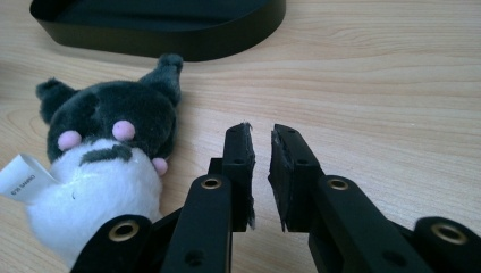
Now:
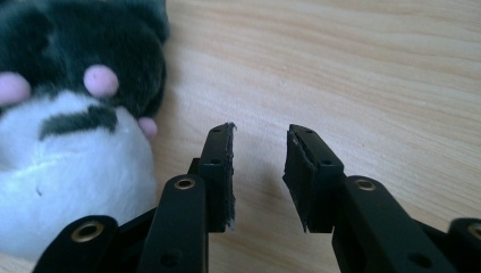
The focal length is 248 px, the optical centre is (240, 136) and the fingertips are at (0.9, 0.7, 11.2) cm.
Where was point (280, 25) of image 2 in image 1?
[272, 80]
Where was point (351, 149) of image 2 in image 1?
[339, 172]
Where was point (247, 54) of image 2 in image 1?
[245, 105]
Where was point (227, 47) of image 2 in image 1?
[229, 103]
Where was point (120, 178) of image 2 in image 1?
[126, 190]
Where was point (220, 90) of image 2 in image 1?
[223, 135]
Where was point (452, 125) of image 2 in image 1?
[447, 142]
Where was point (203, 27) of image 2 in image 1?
[211, 92]
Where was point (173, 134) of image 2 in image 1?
[183, 173]
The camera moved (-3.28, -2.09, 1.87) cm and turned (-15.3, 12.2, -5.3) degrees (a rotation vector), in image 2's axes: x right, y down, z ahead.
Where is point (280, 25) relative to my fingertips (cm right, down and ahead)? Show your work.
In image 1: (272, 80)
Lens distortion: small
Without the rotation = (272, 80) rotated by (15.3, -12.2, 5.3) degrees = (228, 6)
Disparity in x = 228 - 280 = -52 px
Pixels from centre = 228 - 240 = -12 px
Depth = (focal length * move right - pixels from centre * move ahead) / disparity = (248 * (-3.28) - (-12) * 1.87) / (-52) = (-813.44 - (-22.44)) / (-52) = -791 / (-52) = 15.2 cm
Right of the camera = (x - centre x) * depth / focal length = (280 - 240) * 15.2 / 248 = 2.5 cm
Down from the camera = (y - centre y) * depth / focal length = (25 - 136) * 15.2 / 248 = -6.8 cm
Offset = (right, down, depth) - fingertips = (2.5, -6.8, 15.2) - (0.9, 0.7, 11.2) = (1.6, -7.5, 4.0) cm
Between the fingers? no
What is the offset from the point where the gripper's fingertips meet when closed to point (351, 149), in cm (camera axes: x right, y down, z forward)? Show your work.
In image 1: (339, 172)
Lens distortion: small
Without the rotation = (339, 172) rotated by (15.3, -12.2, 5.3) degrees = (281, 111)
Disparity in x = 281 - 351 = -70 px
Pixels from centre = 281 - 240 = 41 px
Depth = (focal length * move right - pixels from centre * move ahead) / disparity = (248 * (-3.28) - 41 * 1.87) / (-70) = (-813.44 - 76.67) / (-70) = -890.11 / (-70) = 12.7 cm
Right of the camera = (x - centre x) * depth / focal length = (351 - 240) * 12.7 / 248 = 5.7 cm
Down from the camera = (y - centre y) * depth / focal length = (149 - 136) * 12.7 / 248 = 0.7 cm
Offset = (right, down, depth) - fingertips = (5.7, 0.7, 12.7) - (0.9, 0.7, 11.2) = (4.8, 0.0, 1.5) cm
Between the fingers? maybe
